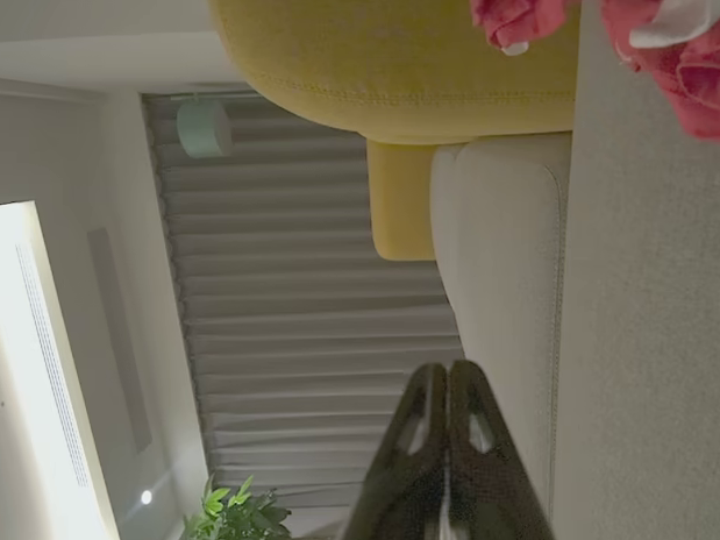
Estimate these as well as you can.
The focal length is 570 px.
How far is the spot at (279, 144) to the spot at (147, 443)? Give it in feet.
7.6 feet.

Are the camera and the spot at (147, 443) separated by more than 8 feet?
Yes.

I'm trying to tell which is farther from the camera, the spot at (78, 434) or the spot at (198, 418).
The spot at (198, 418).

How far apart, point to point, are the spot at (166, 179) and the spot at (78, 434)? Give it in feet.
5.5 feet.

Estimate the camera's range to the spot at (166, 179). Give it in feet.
13.2 feet.

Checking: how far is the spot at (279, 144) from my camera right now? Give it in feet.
12.8 feet.

